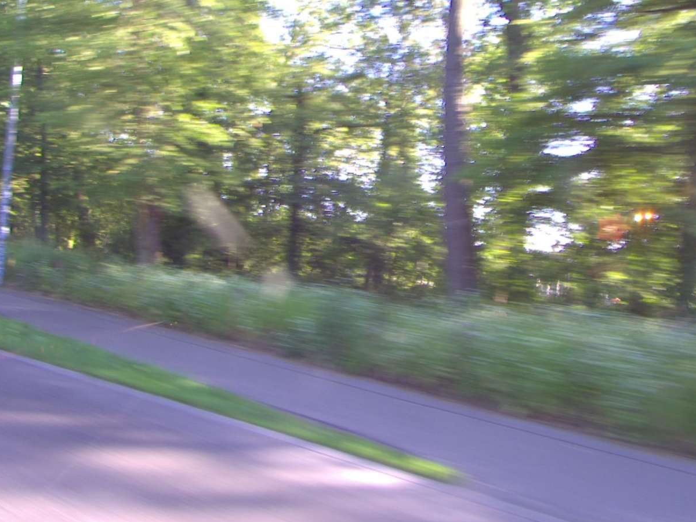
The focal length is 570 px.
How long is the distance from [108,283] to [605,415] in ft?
34.9

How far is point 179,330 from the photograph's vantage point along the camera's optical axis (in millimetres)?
10847

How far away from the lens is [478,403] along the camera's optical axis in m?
7.27

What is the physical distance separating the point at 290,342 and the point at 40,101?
299 inches

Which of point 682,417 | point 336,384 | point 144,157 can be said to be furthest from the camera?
point 144,157

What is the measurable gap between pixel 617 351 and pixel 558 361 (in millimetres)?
772

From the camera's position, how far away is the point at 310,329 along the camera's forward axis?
911cm

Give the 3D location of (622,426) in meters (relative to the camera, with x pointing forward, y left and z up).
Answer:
(6.38, -3.08, -1.79)

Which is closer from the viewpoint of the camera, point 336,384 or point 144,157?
point 336,384

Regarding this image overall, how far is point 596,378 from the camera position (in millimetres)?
6935

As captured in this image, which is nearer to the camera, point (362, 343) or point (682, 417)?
point (682, 417)

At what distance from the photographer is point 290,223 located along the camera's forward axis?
17199mm

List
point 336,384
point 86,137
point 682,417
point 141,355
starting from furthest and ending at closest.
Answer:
1. point 86,137
2. point 141,355
3. point 336,384
4. point 682,417

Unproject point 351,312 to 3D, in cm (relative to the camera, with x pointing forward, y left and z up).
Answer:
(863, -4, -76)

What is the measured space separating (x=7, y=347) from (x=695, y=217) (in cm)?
1059

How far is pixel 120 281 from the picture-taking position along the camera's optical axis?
1211cm

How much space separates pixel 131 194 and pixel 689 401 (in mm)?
10099

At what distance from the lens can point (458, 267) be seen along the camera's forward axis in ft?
42.5

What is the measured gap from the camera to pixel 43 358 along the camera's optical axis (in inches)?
291

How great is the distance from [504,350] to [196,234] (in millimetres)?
15986

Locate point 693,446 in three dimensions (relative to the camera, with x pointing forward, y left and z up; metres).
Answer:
(6.03, -3.68, -1.89)

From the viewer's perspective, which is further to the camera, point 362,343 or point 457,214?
point 457,214

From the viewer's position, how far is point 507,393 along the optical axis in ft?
23.5
